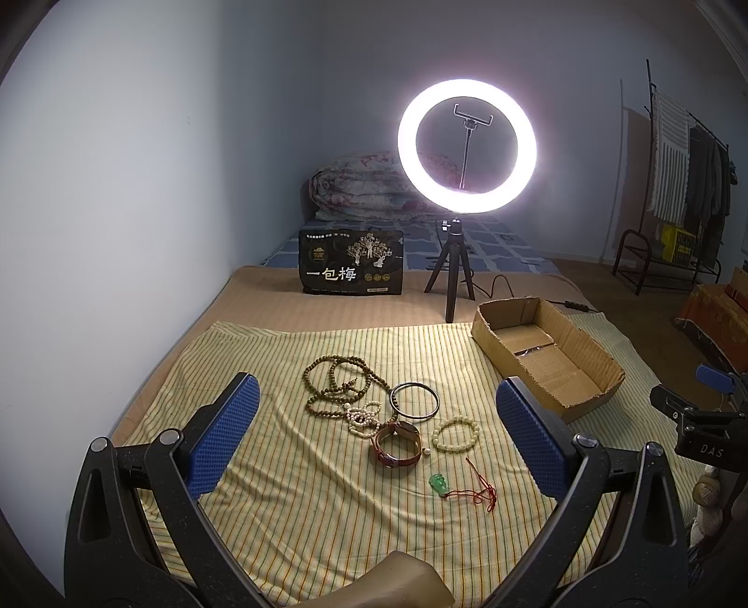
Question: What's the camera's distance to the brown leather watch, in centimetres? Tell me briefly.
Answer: Approximately 32.9 centimetres.

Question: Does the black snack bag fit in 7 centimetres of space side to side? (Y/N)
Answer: N.

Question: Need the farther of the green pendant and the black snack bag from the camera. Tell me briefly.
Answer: Farther: the black snack bag

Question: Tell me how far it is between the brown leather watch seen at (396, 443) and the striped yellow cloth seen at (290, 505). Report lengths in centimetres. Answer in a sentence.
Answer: I get 15.3 centimetres.

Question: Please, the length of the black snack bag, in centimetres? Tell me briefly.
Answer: Looks like 24.0 centimetres.

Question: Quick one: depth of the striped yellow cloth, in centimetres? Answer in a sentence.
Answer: The striped yellow cloth sits about 24.9 centimetres away.

